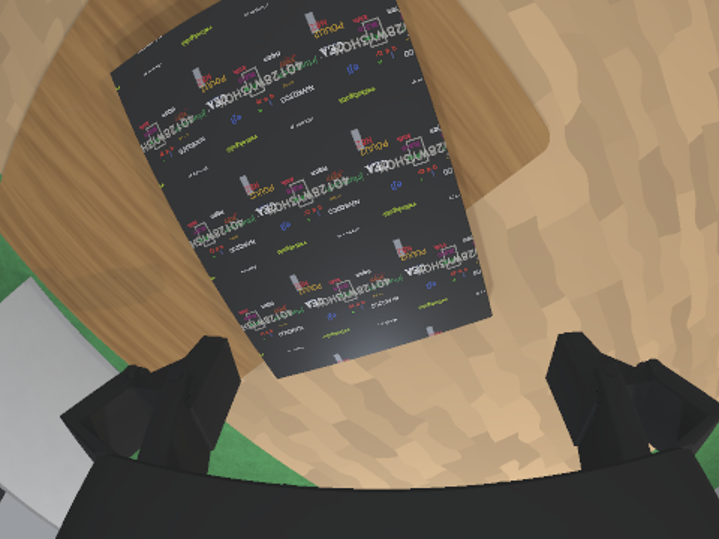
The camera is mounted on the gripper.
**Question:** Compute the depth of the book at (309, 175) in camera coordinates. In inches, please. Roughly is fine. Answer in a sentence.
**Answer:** In camera coordinates, the book at (309, 175) has a depth of 8 in.

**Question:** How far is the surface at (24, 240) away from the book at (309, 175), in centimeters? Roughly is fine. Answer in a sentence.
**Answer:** A straight line from the surface at (24, 240) to the book at (309, 175) would be 25 cm long.

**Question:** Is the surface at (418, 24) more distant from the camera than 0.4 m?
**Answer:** no

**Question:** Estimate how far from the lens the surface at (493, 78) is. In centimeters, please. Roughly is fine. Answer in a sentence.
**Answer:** The distance from the camera to the surface at (493, 78) is 17 cm.

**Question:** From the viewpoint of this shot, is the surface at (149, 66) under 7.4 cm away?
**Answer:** no

